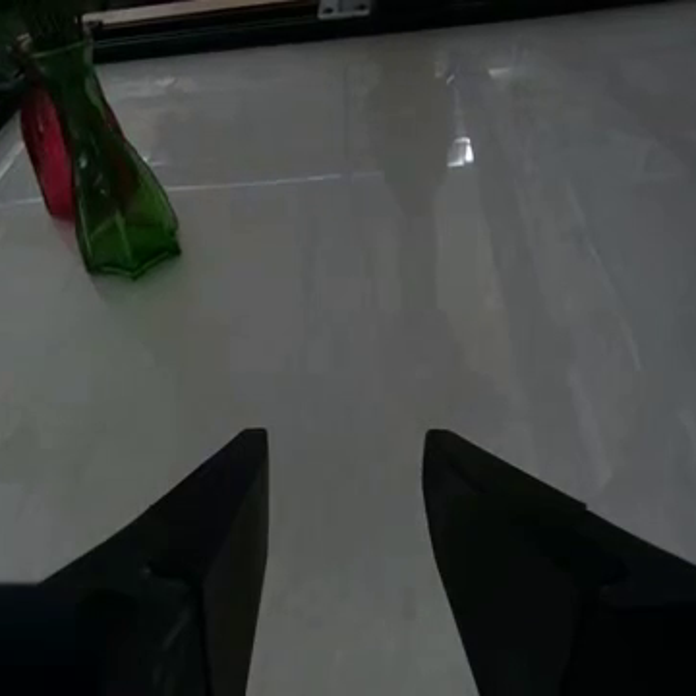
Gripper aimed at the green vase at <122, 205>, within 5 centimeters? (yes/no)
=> No
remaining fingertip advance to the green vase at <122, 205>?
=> Roughly 10.2 inches
